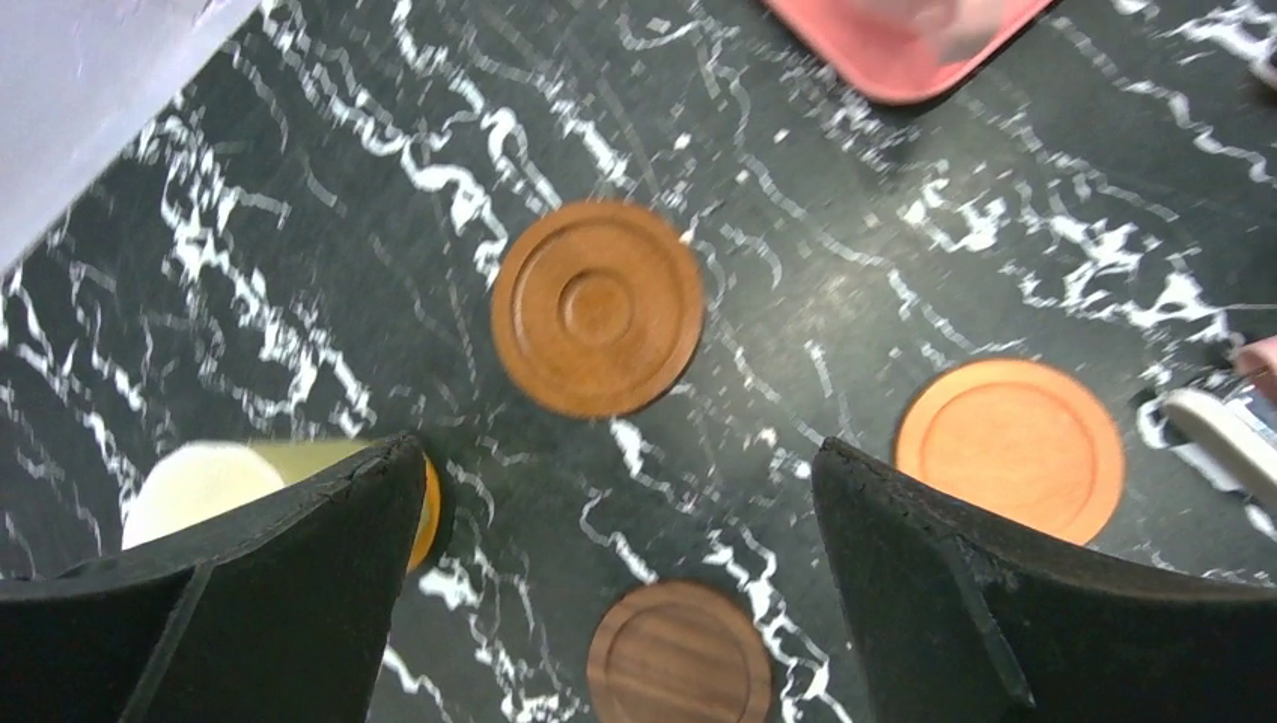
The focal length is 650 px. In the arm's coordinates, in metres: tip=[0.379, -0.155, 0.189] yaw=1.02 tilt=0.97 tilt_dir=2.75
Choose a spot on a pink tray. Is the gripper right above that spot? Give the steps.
Pink tray: at (875, 51)
Where the gripper would land: (700, 431)
Gap right in the image ≈ 0.084 m
Gap up in the image ≈ 0.180 m
Image right, in the arm's axes = (cos(yaw), sin(yaw)) = (cos(1.02), sin(1.02)) = (0.523, 0.852)
Image up, in the arm's axes = (-sin(yaw), cos(yaw)) = (-0.852, 0.523)
Move = gap right × image right + gap up × image up = 0.084 × (0.523, 0.852) + 0.180 × (-0.852, 0.523) = (-0.109, 0.166) m
Goal = tip + move = (0.379, -0.155) + (-0.109, 0.166) = (0.270, 0.011) m
Length of the move = √((-0.109)² + 0.166²) = 0.199 m
Lined up (within 0.02 m)? 0.199 ≥ 0.02, so no
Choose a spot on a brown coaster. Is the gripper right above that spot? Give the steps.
Brown coaster: at (597, 292)
Where the gripper would land: (700, 431)
Gap right in the image ≈ -0.052 m
Gap up in the image ≈ 0.069 m
Image right, in the arm's axes = (cos(yaw), sin(yaw)) = (cos(1.02), sin(1.02)) = (0.523, 0.852)
Image up, in the arm's axes = (-sin(yaw), cos(yaw)) = (-0.852, 0.523)
Move = gap right × image right + gap up × image up = -0.052 × (0.523, 0.852) + 0.069 × (-0.852, 0.523) = (-0.086, -0.008) m
Goal = tip + move = (0.379, -0.155) + (-0.086, -0.008) = (0.293, -0.163) m
Length of the move = √((-0.086)² + (-0.008)²) = 0.086 m
Lined up (within 0.02 m)? 0.086 ≥ 0.02, so no
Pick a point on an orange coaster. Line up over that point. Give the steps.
Orange coaster: at (1008, 440)
Where the gripper would land: (700, 431)
Gap right in the image ≈ 0.134 m
Gap up in the image ≈ -0.003 m
Image right, in the arm's axes = (cos(yaw), sin(yaw)) = (cos(1.02), sin(1.02)) = (0.523, 0.852)
Image up, in the arm's axes = (-sin(yaw), cos(yaw)) = (-0.852, 0.523)
Move = gap right × image right + gap up × image up = 0.134 × (0.523, 0.852) + (-0.003) × (-0.852, 0.523) = (0.073, 0.113) m
Goal = tip + move = (0.379, -0.155) + (0.073, 0.113) = (0.452, -0.042) m
Length of the move = √(0.073² + 0.113²) = 0.135 m
Lined up before the move (within 0.02 m)? 0.135 ≥ 0.02, so no
